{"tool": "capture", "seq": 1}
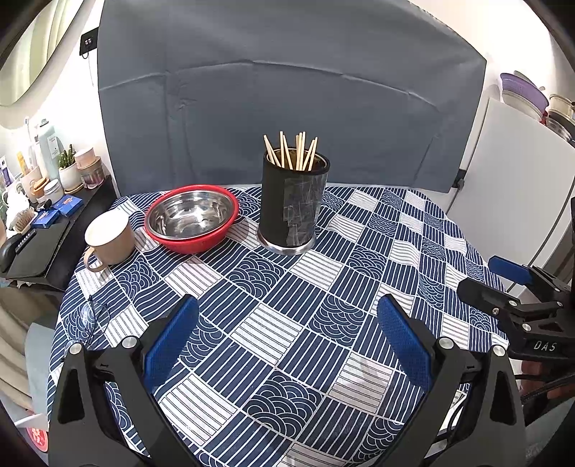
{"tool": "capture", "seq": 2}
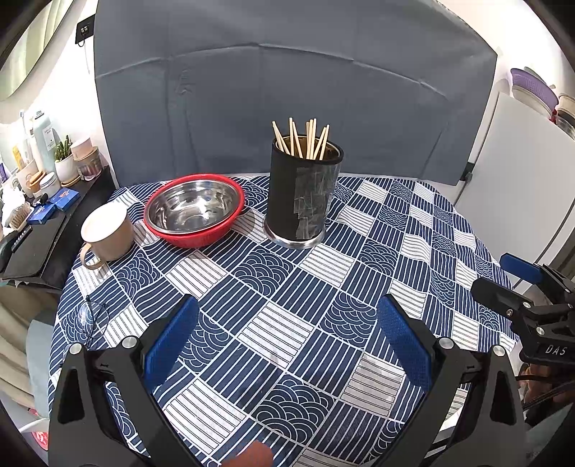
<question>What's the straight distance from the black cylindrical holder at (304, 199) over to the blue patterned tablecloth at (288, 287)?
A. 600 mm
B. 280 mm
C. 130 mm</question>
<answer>C. 130 mm</answer>
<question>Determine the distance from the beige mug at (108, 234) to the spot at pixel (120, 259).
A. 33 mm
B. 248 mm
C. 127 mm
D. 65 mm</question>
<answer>D. 65 mm</answer>
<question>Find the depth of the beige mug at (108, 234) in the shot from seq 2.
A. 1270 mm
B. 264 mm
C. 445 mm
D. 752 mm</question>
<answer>B. 264 mm</answer>
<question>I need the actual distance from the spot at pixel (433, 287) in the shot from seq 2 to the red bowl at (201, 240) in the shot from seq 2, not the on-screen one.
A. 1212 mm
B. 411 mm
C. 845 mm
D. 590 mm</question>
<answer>B. 411 mm</answer>
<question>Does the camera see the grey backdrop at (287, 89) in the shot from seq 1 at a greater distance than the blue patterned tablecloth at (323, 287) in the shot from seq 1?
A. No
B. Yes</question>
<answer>B. Yes</answer>
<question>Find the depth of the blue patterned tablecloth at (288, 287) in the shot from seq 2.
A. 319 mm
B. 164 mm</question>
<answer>A. 319 mm</answer>
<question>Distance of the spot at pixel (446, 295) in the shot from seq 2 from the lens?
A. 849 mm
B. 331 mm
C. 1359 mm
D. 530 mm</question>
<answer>B. 331 mm</answer>
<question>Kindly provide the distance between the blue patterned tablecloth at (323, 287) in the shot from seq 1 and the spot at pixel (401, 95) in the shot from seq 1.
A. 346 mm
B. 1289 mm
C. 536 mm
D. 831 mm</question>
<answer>C. 536 mm</answer>
